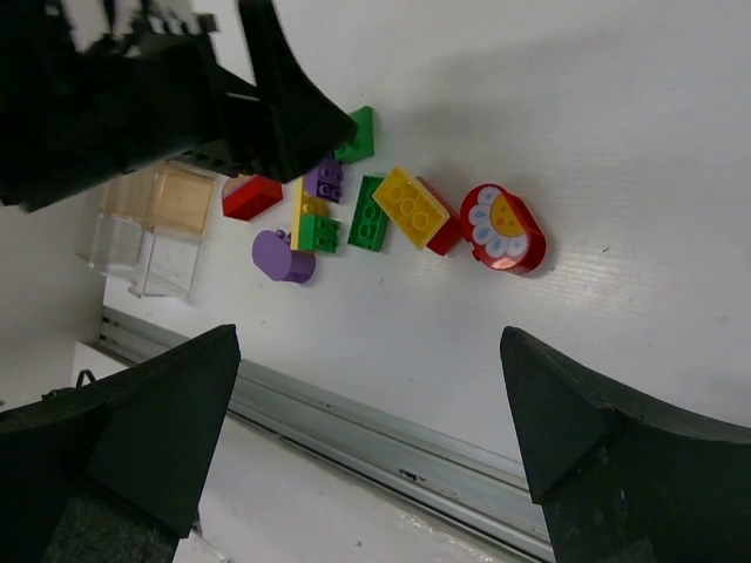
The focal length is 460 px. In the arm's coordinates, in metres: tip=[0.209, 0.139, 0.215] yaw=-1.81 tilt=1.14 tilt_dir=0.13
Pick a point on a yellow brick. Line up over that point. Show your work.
Yellow brick: pixel (411, 205)
Going straight down, the gripper lands at: (564, 340)
Error right in the image ≈ -0.093 m
Error up in the image ≈ 0.099 m
Image right, in the arm's axes = (cos(yaw), sin(yaw)) = (cos(-1.81), sin(-1.81)) = (-0.237, -0.972)
Image up, in the arm's axes = (-sin(yaw), cos(yaw)) = (0.972, -0.237)
Move = error right × image right + error up × image up = -0.093 × (-0.237, -0.972) + 0.099 × (0.972, -0.237) = (0.118, 0.067) m
Goal = tip + move = (0.209, 0.139) + (0.118, 0.067) = (0.327, 0.206) m
Length of the move = √(0.118² + 0.067²) = 0.136 m
Lined up to begin with (within 0.02 m)? 0.136 ≥ 0.02, so no
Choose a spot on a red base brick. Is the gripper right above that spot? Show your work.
Red base brick: pixel (444, 237)
Going straight down, the gripper lands at: (564, 340)
Error right in the image ≈ -0.075 m
Error up in the image ≈ 0.074 m
Image right, in the arm's axes = (cos(yaw), sin(yaw)) = (cos(-1.81), sin(-1.81)) = (-0.237, -0.972)
Image up, in the arm's axes = (-sin(yaw), cos(yaw)) = (0.972, -0.237)
Move = error right × image right + error up × image up = -0.075 × (-0.237, -0.972) + 0.074 × (0.972, -0.237) = (0.090, 0.055) m
Goal = tip + move = (0.209, 0.139) + (0.090, 0.055) = (0.299, 0.194) m
Length of the move = √(0.090² + 0.055²) = 0.105 m
Lined up (within 0.02 m)? 0.105 ≥ 0.02, so no
